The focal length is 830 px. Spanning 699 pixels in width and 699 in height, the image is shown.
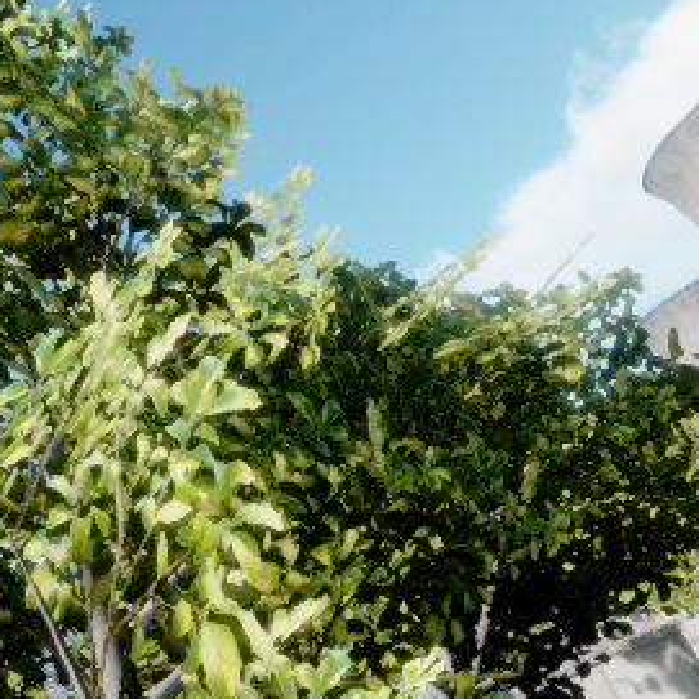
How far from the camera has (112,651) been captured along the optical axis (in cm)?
397

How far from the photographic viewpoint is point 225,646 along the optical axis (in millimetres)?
2200

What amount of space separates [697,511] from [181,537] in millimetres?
8095

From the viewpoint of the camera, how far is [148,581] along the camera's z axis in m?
3.02

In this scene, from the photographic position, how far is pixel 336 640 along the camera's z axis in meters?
4.59

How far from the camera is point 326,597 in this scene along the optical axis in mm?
4436

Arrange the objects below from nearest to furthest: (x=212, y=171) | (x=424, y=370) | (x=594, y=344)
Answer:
(x=212, y=171) < (x=424, y=370) < (x=594, y=344)

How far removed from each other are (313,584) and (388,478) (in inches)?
33.1

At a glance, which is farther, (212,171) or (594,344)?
(594,344)

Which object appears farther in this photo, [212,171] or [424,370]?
[424,370]

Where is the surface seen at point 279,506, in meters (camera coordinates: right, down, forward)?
(-0.46, 0.94, 4.96)

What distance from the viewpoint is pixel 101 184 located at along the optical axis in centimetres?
394

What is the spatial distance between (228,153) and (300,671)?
2.47 m

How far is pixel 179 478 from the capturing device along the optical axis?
2.43 m

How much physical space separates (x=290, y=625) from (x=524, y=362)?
15.0ft

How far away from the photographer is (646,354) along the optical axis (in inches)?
360

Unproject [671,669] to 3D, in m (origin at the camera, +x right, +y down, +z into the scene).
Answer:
(6.58, 6.91, 20.00)

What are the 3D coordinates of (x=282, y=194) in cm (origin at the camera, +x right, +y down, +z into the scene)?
(-55, -113, 604)

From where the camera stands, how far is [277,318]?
162 inches

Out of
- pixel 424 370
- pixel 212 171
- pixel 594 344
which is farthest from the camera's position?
pixel 594 344

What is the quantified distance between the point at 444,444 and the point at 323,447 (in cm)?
187

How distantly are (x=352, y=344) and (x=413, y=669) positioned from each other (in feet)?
18.1
